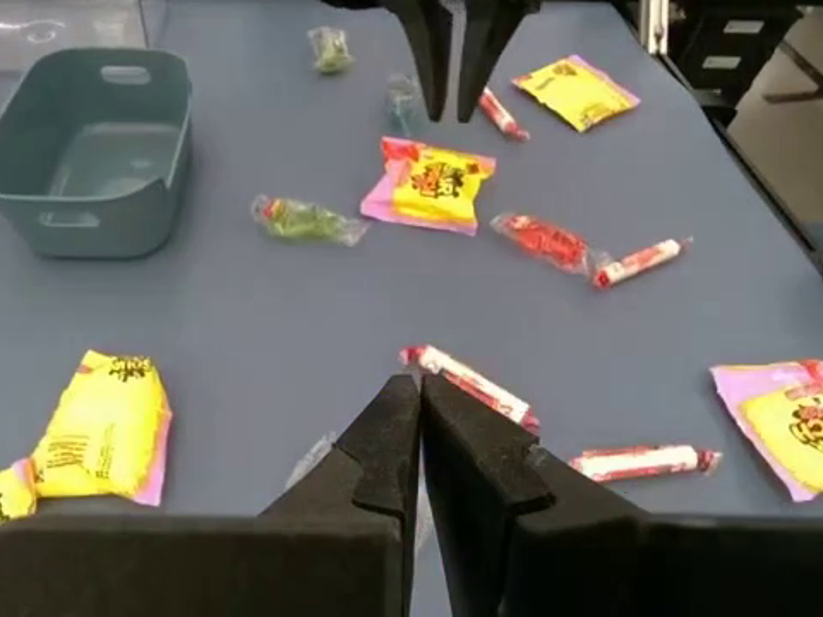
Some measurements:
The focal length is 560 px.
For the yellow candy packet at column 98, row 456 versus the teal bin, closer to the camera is the yellow candy packet.
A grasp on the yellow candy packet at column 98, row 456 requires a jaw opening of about 6 cm.
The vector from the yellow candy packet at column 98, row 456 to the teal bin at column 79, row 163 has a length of 24 cm.
